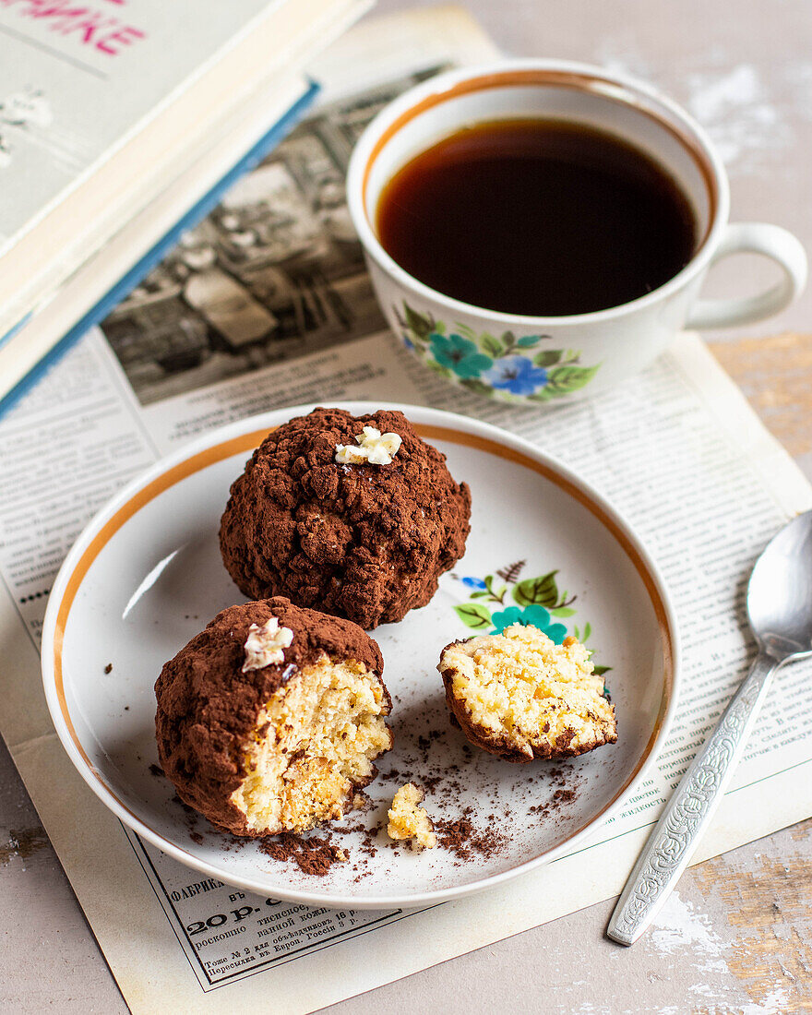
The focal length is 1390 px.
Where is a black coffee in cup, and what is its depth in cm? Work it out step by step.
Pixel: (537, 217)
Opposite edges: (378, 208), (696, 226)
Apparent size = sqrt((696 - 378)^2 + (226 - 208)^2) = 319 px
Real size ≈ 8.4 cm
Depth = focal length * real size / apparent size = 1390 * 8.4 / 319 = 36.6 cm
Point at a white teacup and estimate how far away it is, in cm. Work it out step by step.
Pixel: (575, 336)
Opposite edges: (347, 178), (794, 295)
Apparent size = sqrt((794 - 347)^2 + (295 - 178)^2) = 462 px
Real size ≈ 12.0 cm
Depth = focal length * real size / apparent size = 1390 * 12.0 / 462 = 36.1 cm
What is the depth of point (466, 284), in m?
0.36
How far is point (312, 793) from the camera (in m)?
0.30
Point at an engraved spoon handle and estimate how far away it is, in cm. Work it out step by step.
Pixel: (689, 808)
Opposite edges: (620, 942), (770, 658)
Apparent size = sqrt((770 - 620)^2 + (942 - 658)^2) = 321 px
Real size ≈ 7.1 cm
Depth = focal length * real size / apparent size = 1390 * 7.1 / 321 = 30.7 cm
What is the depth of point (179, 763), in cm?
28.7
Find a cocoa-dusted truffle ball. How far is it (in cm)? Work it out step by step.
Pixel: (346, 517)
Opposite edges: (222, 519), (468, 515)
Apparent size = sqrt((468 - 222)^2 + (519 - 515)^2) = 246 px
Real size ≈ 5.5 cm
Depth = focal length * real size / apparent size = 1390 * 5.5 / 246 = 31.1 cm
